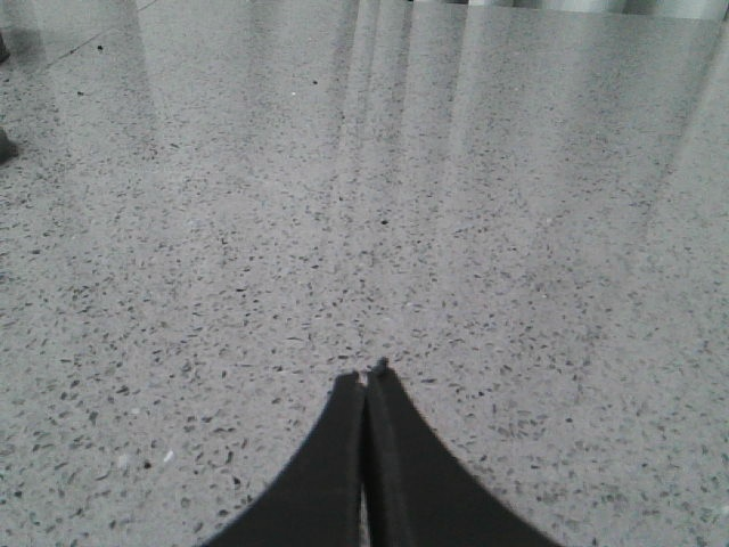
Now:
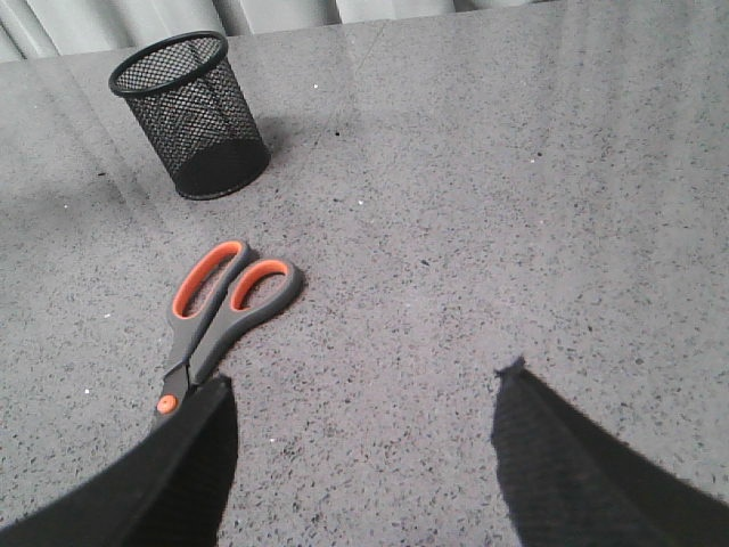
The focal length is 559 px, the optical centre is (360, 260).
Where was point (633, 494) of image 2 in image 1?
on the gripper
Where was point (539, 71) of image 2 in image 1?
[324, 33]
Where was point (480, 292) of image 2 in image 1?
[232, 170]
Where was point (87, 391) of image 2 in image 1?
out of view
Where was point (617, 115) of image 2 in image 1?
[390, 66]
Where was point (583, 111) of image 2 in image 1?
[360, 60]
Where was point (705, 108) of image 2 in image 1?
[464, 69]
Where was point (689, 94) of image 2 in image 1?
[452, 60]
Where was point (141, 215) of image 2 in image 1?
out of view
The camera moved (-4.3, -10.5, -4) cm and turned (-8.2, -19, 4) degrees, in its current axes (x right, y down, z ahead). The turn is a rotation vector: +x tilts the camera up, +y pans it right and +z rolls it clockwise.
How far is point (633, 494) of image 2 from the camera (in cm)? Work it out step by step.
Match in image 1: it moves with the camera, so can't triangulate
Depth ≈ 6.9 cm
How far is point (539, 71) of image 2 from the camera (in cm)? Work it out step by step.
Match in image 1: (324, 33)
Lens distortion: small
Without the rotation = (324, 33) rotated by (8.2, 19, -4) degrees = (497, -80)
Parallax in y = -80 − 71 = -151 px
Pixels from centre = -80 − 260 = -340 px
Depth = (focal length × move down − pixels from centre × move ahead) ÷ parallax = (559 × (-10.5) − (-340) × (-4)) ÷ (-151) = (-5869.5 − 1360) ÷ (-151) = -7229.5 ÷ (-151) = 47.9 cm
